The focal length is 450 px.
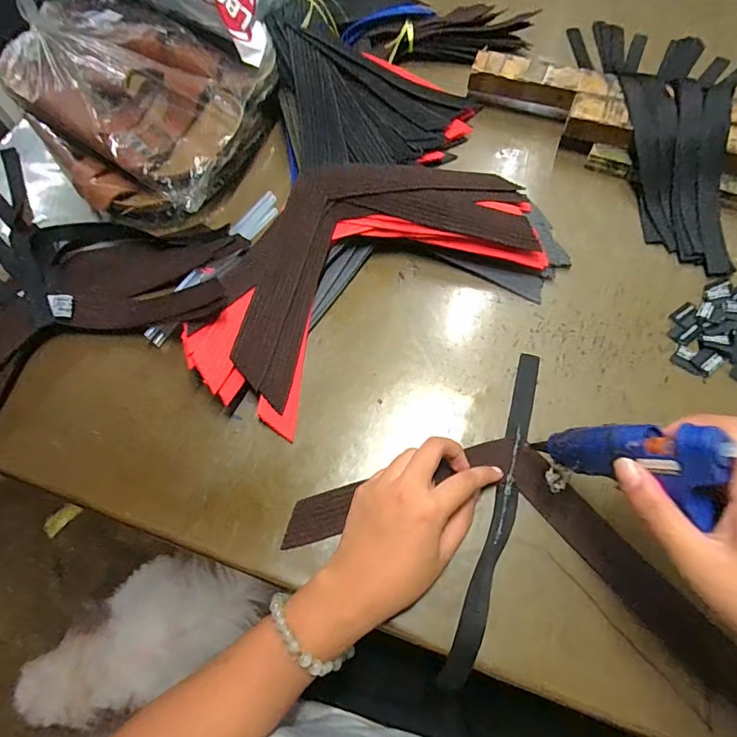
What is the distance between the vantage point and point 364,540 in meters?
0.297

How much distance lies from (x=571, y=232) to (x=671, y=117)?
14.0 cm

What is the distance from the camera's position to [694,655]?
306mm

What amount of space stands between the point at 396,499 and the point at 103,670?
0.892m

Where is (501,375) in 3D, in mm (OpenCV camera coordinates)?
(114, 6, 387)

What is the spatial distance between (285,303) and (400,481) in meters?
0.181

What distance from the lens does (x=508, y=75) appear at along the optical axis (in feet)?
1.582

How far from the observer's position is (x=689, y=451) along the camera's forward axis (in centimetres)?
23.7

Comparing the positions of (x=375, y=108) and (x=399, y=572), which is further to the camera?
(x=375, y=108)

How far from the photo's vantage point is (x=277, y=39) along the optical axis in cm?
46.9

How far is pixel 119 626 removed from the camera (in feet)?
2.885

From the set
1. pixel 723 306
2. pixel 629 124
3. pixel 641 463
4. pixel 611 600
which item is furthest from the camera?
pixel 629 124

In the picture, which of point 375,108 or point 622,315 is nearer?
point 622,315

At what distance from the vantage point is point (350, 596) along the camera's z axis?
0.943 ft

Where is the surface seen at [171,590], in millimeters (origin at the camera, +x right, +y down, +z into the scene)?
(-386, 434, 874)

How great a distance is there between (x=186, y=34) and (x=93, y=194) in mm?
188

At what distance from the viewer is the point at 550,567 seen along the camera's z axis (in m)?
0.327

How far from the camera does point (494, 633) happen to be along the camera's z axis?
31.0 cm

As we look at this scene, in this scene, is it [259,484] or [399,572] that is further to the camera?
[259,484]

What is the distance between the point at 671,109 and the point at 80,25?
0.603 meters

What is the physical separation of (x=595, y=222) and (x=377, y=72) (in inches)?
11.03

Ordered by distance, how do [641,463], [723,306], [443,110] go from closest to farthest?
[641,463]
[723,306]
[443,110]

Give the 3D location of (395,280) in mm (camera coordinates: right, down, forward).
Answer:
(25, -83, 430)
